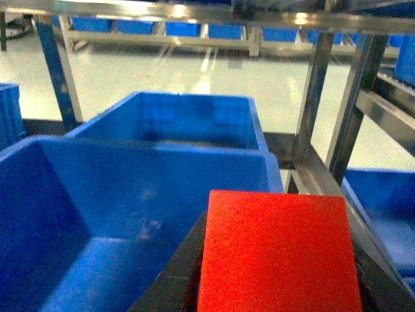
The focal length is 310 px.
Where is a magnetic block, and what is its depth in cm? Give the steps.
Pixel: (278, 261)
Opposite edges: (202, 258), (354, 258)
Size in pixels = 354 - 202 = 152 px
True size: about 3.5 cm
Distance = focal length * true size / size in pixels = 310 * 3.5 / 152 = 7.1 cm
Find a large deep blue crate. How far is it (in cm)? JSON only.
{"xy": [78, 219], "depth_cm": 49.2}
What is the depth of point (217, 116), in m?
0.873
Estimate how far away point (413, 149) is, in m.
0.537
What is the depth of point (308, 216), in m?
0.073
